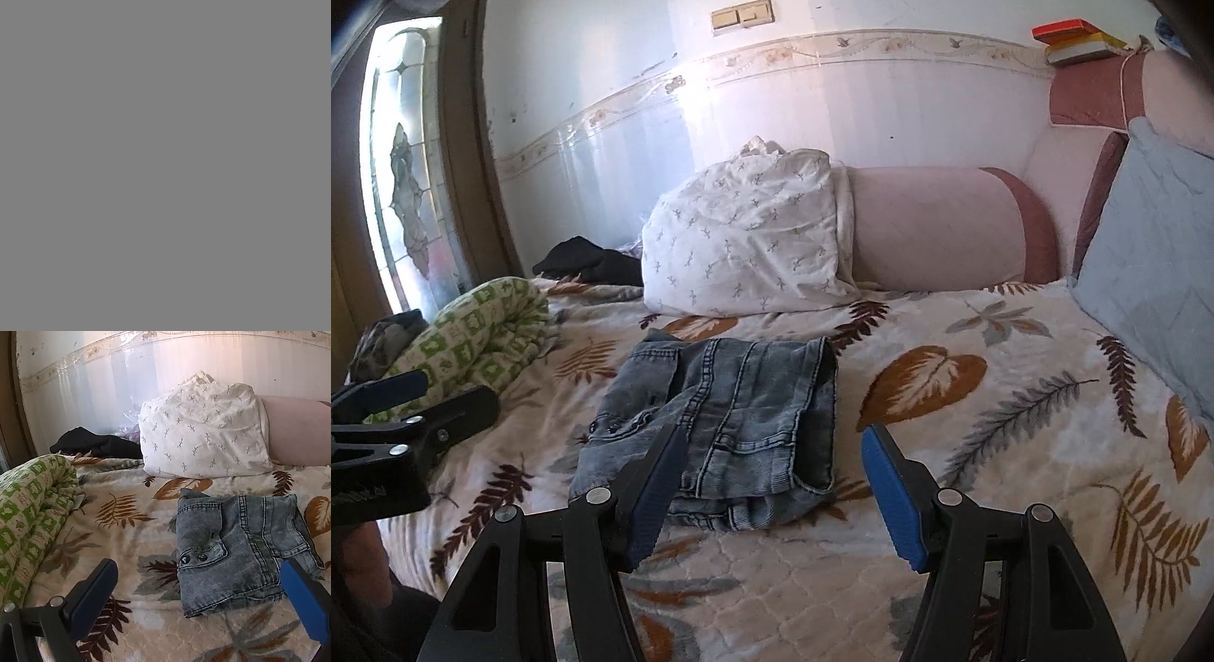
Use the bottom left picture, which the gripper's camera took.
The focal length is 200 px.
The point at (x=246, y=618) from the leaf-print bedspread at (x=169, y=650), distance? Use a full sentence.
The estimated distance from the leaf-print bedspread at (x=169, y=650) to the point at (x=246, y=618) is 111 mm.
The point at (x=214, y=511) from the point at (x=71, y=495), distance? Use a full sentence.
The estimated distance from the point at (x=71, y=495) to the point at (x=214, y=511) is 393 mm.
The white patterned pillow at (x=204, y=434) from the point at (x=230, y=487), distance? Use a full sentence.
The estimated distance from the point at (x=230, y=487) to the white patterned pillow at (x=204, y=434) is 159 mm.
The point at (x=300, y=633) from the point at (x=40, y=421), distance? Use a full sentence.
The estimated distance from the point at (x=40, y=421) to the point at (x=300, y=633) is 1417 mm.
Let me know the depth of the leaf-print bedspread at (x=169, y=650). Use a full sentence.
The z-distance from the camera to the leaf-print bedspread at (x=169, y=650) is 189 mm.
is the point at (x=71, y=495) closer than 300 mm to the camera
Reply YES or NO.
NO
